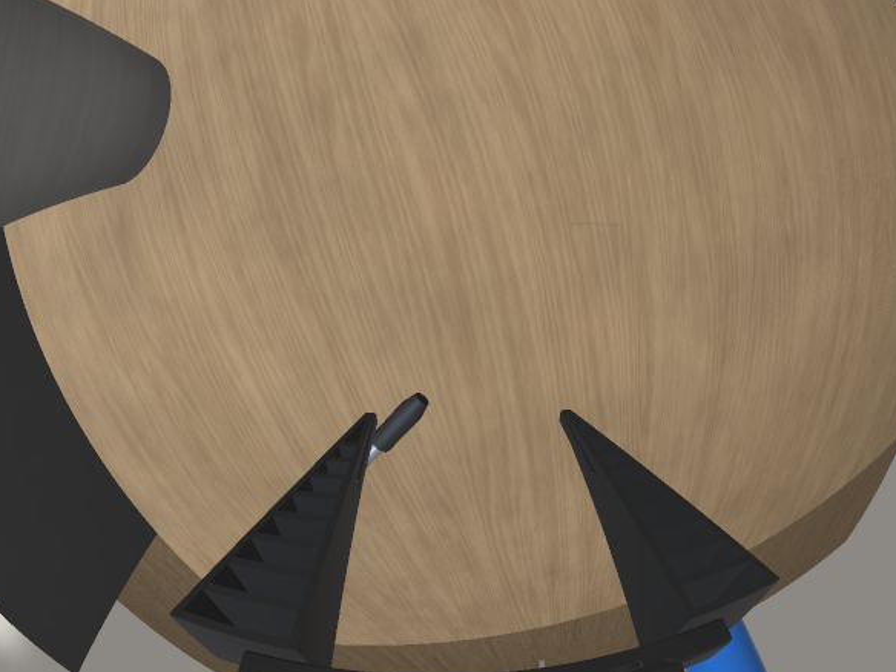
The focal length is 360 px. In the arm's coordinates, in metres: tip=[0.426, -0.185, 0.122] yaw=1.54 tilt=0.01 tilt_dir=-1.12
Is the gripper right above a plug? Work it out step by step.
Plug: pixel (398, 424)
Going straight down, the gripper lands at: (465, 378)
Gap right in the image ≈ -0.027 m
Gap up in the image ≈ -0.015 m
Image right, in the arm's axes = (cos(yaw), sin(yaw)) = (cos(1.54), sin(1.54)) = (0.031, 1.000)
Image up, in the arm's axes = (-sin(yaw), cos(yaw)) = (-1.000, 0.031)
Move = gap right * image right + gap up * image up = -0.027 * (0.031, 1.000) + (-0.015) * (-1.000, 0.031) = (0.014, -0.027) m
Goal = tip + move = (0.426, -0.185) + (0.014, -0.027) = (0.440, -0.212) m
Length of the move = sqrt(0.014^2 + (-0.027)^2) = 0.030 m
Lined up (within 0.02 m)? 0.030 >= 0.02, so no
